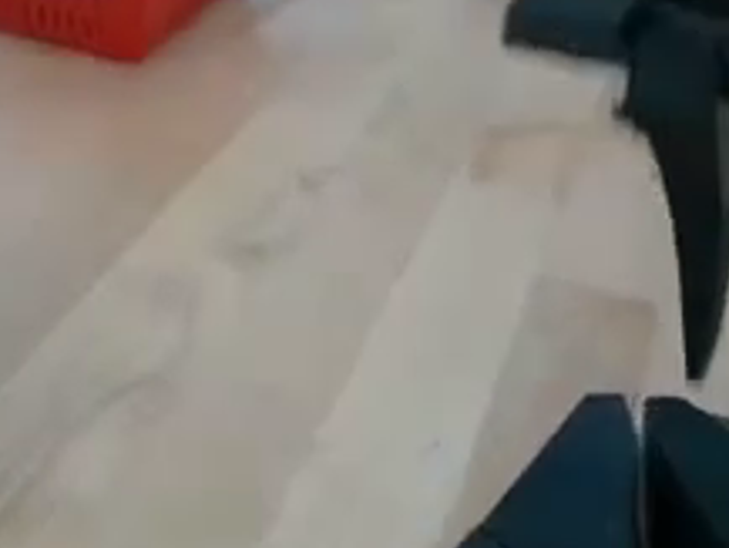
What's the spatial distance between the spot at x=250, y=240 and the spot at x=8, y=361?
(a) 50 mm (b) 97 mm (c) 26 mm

b

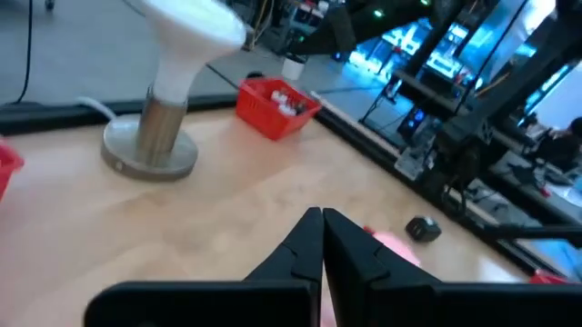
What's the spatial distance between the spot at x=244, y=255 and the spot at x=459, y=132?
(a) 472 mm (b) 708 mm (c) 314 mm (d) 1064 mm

a

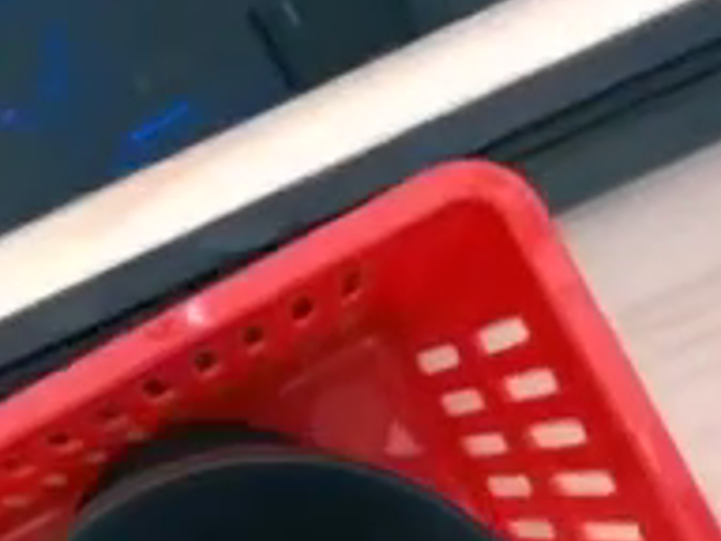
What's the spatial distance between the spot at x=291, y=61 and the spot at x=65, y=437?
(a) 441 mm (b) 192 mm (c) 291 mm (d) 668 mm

a

